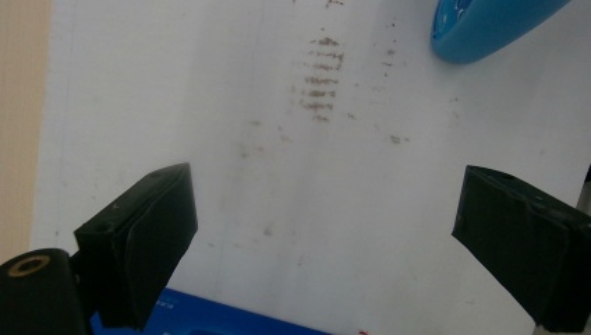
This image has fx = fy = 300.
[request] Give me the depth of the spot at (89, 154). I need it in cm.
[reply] 29.7 centimeters
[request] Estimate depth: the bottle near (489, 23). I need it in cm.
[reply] 17.2 centimeters
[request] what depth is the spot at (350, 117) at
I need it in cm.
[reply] 26.9 centimeters
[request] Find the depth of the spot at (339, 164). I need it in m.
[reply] 0.274 meters
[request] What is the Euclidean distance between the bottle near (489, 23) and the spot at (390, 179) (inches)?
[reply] 5.4 inches
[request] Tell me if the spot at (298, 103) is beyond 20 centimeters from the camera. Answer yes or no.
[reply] yes
